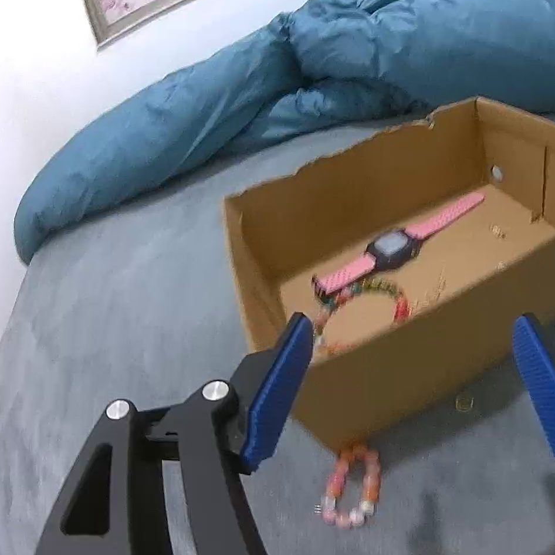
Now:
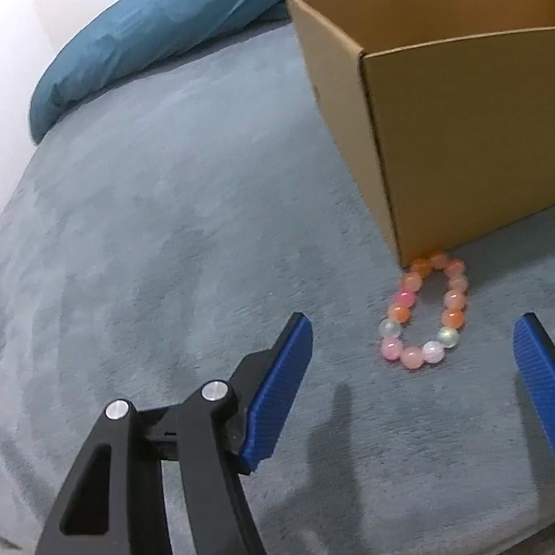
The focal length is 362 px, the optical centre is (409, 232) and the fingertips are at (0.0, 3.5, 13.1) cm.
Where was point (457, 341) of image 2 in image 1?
[373, 510]
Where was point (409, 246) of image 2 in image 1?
[335, 446]
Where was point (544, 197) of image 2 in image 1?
[449, 382]
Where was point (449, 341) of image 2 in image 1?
[368, 510]
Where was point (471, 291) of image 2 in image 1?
[383, 473]
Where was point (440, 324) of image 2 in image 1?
[361, 498]
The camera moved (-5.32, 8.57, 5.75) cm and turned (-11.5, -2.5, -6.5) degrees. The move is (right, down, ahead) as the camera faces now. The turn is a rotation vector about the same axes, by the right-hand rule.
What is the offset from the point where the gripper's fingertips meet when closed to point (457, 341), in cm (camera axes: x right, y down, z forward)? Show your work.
Same point in image 1: (373, 510)
Lens distortion: too large to triangulate
Depth ≈ 15.5 cm
Right of the camera ≈ 2.2 cm
Down from the camera ≈ 4.9 cm
From the fingertips = (right, down, depth) − fingertips = (2.2, 4.9, 15.5) − (0.0, 3.5, 13.1) = (2.2, 1.4, 2.4) cm
Between the fingers? no
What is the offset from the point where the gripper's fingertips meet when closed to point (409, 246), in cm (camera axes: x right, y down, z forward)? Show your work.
Same point in image 1: (335, 446)
Lens distortion: too large to triangulate
Depth ≈ 17.5 cm
Right of the camera = (x − centre x) × depth ÷ focal length = (409 − 409) × 17.5 ÷ 362 = 0.0 cm
Down from the camera = (y − centre y) × depth ÷ focal length = (246 − 232) × 17.5 ÷ 362 = 0.7 cm
From the fingertips = (right, down, depth) − fingertips = (0.0, 0.7, 17.5) − (0.0, 3.5, 13.1) = (0.0, -2.8, 4.4) cm
Between the fingers? no
